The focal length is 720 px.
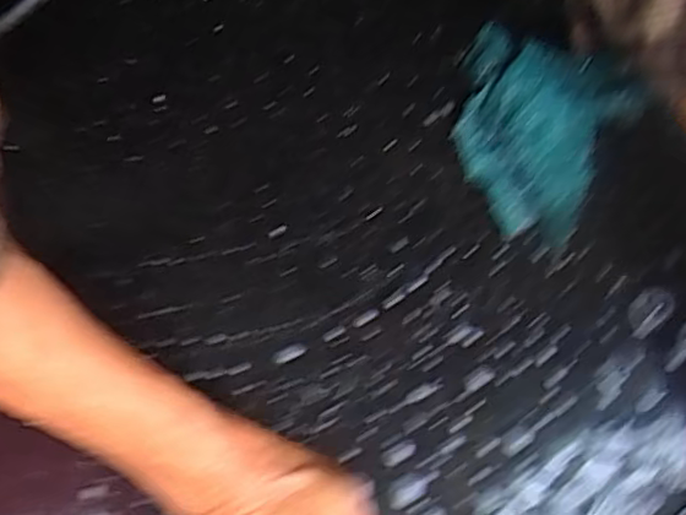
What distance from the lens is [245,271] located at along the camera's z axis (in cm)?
44.9

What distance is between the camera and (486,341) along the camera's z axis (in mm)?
435

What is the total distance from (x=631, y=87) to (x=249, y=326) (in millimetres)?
283

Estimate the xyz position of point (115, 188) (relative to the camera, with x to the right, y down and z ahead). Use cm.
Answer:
(-14.4, -4.4, 46.1)

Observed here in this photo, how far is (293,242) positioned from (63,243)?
14.4cm

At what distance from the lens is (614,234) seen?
1.473ft

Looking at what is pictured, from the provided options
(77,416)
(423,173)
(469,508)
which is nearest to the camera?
(77,416)

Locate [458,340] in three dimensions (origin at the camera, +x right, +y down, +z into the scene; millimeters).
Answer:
(70, 50, 436)

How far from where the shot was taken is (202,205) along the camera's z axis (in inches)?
17.93

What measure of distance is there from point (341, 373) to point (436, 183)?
133 millimetres

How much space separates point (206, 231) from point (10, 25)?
19.4 centimetres

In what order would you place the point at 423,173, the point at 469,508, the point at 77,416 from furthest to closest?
the point at 423,173 → the point at 469,508 → the point at 77,416

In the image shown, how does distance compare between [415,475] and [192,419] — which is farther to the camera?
[415,475]

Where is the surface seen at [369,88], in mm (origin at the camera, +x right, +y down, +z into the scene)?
(17, -110, 472)

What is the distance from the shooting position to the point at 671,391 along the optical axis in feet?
1.430

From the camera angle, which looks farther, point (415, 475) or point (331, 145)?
point (331, 145)

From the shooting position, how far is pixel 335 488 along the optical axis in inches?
15.34

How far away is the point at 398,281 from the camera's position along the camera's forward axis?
44.4cm

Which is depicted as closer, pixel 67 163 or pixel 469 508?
pixel 469 508

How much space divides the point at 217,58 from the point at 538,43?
20.7 cm

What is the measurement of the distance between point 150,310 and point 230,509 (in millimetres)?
130

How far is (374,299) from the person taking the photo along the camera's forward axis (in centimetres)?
44.2

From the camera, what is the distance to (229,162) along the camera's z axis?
461mm
